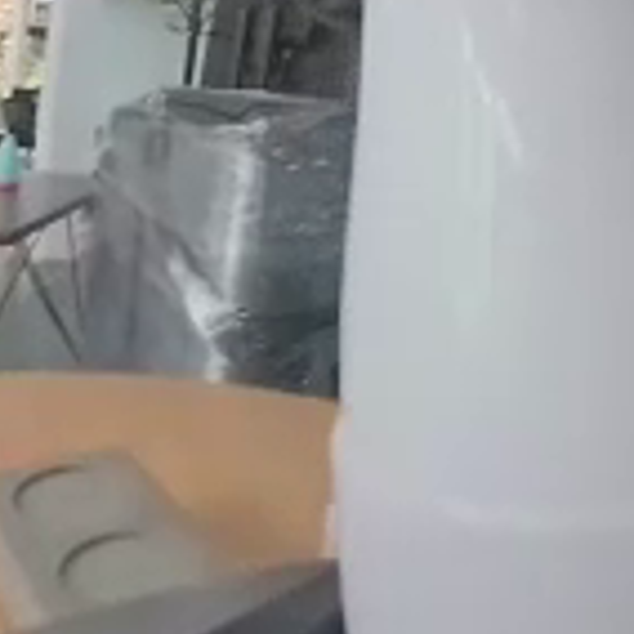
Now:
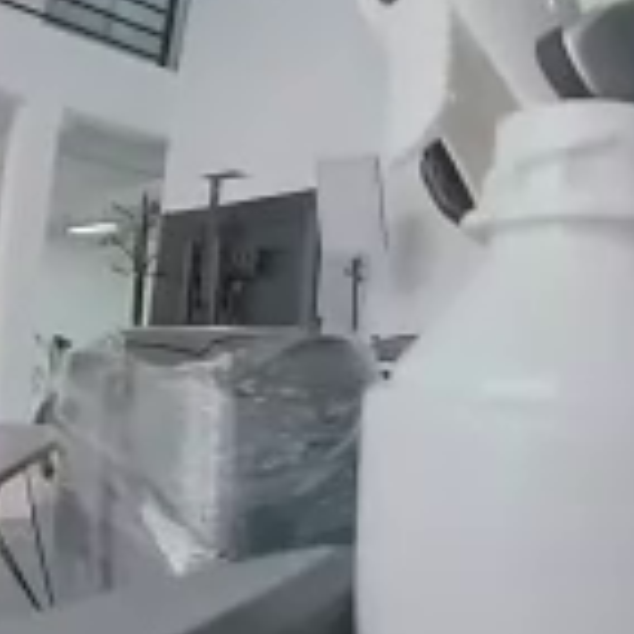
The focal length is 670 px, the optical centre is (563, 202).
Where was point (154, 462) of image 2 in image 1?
[183, 217]
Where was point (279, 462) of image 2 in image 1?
[304, 228]
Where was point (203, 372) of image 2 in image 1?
[237, 136]
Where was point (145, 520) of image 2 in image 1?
[171, 271]
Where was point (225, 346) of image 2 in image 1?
[262, 111]
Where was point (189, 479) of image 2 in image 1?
[214, 236]
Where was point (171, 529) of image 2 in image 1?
[195, 281]
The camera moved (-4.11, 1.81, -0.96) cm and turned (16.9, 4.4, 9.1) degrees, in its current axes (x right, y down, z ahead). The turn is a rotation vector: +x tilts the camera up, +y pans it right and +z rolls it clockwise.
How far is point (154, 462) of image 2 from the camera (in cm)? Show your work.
Match in image 1: (183, 217)
Lens distortion: too large to triangulate
Depth ≈ 152.6 cm
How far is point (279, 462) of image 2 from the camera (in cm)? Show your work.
Match in image 1: (304, 228)
Lens distortion: too large to triangulate
Depth ≈ 161.0 cm
